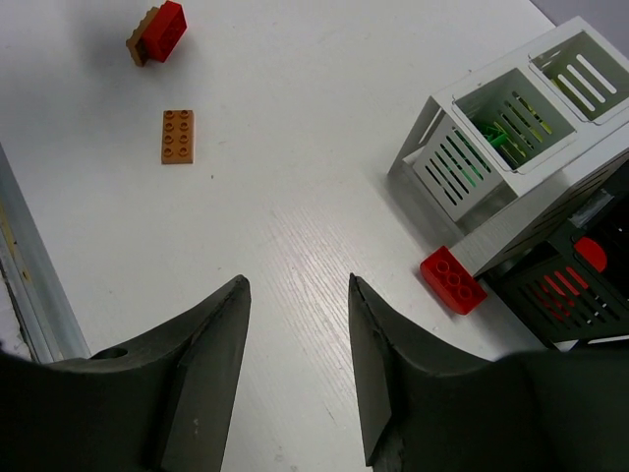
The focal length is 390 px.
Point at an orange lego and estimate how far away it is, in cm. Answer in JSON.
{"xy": [178, 132], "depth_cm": 41.6}
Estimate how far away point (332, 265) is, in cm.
39.0
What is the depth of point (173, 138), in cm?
41.4
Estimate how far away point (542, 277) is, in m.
0.316
